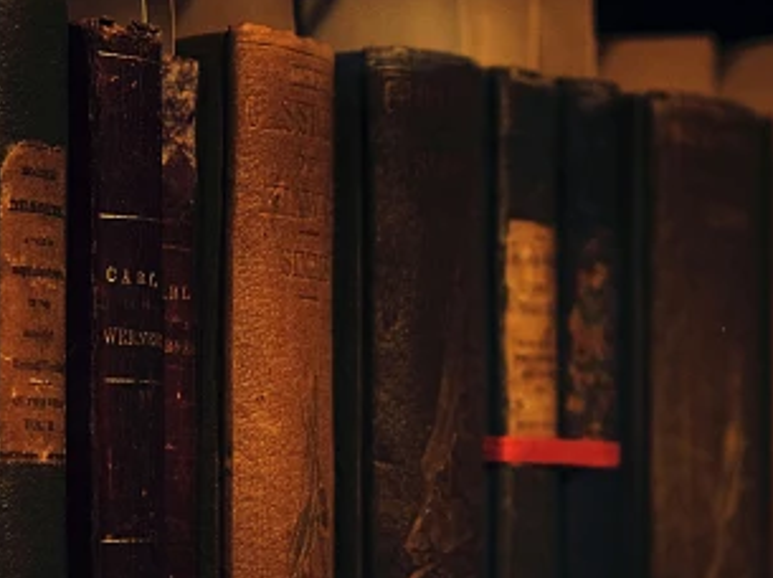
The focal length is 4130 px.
What's the distance from my viewpoint to the hardcover book at pixel [262, 452]? (Unit: cm) A rough figure will do. Return JSON. Answer: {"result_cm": 106}
how far away is the hardcover book at pixel [262, 452] from the red label on book spine at pixel [553, 452]
(Unit: cm) A rough figure will do. Return JSON. Answer: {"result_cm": 10}
How far away does the red label on book spine at pixel [553, 452] sit from the point where this was shot? (Unit: cm) A rough figure will do. Return JSON. Answer: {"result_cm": 112}
How far does the spot at [209, 295] sit from the spot at [77, 477]? (Unit: cm) A rough figure will do. Return JSON. Answer: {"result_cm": 6}
Give an estimate of the distance between the spot at [107, 107] and the spot at [267, 439]. (Unit: cm) A rough figure will do. Return JSON. Answer: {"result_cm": 10}
How far does the spot at [107, 107] lie from the point of view of this shot? (Unit: cm) A rough figure will do. Return JSON. Answer: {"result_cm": 103}
